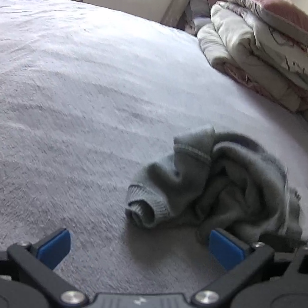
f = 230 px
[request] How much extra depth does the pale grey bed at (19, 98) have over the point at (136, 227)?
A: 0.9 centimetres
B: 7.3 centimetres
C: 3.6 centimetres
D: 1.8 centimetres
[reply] B: 7.3 centimetres
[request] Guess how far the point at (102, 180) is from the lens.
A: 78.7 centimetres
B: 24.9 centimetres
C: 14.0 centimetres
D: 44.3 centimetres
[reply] B: 24.9 centimetres
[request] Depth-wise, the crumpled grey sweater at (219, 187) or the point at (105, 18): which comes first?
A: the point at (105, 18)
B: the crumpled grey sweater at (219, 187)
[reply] B: the crumpled grey sweater at (219, 187)
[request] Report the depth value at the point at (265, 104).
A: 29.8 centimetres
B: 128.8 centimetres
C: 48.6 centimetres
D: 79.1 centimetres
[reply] D: 79.1 centimetres
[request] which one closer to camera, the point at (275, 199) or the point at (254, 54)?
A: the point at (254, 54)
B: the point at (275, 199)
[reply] B: the point at (275, 199)
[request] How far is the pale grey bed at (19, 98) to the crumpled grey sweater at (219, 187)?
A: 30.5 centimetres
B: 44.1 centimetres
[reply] A: 30.5 centimetres
